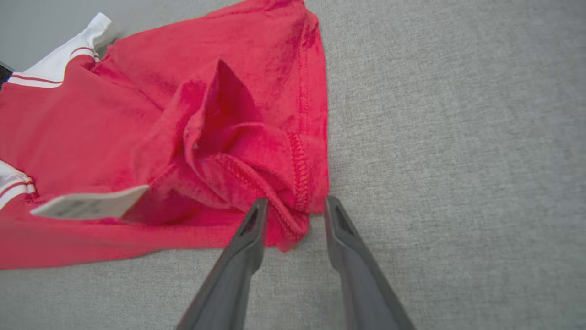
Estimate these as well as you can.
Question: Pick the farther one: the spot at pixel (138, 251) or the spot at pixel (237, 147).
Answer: the spot at pixel (138, 251)

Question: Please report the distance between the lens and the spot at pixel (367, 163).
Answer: around 11.9 cm

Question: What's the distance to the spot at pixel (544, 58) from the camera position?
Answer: around 10.6 cm

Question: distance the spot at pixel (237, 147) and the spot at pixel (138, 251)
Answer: around 9.5 cm

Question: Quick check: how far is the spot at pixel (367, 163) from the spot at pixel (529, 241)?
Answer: around 7.4 cm

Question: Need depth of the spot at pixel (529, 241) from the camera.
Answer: around 9.0 cm

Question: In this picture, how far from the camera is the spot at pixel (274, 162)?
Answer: around 10.9 cm

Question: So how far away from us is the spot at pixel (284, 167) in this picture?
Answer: around 10.7 cm

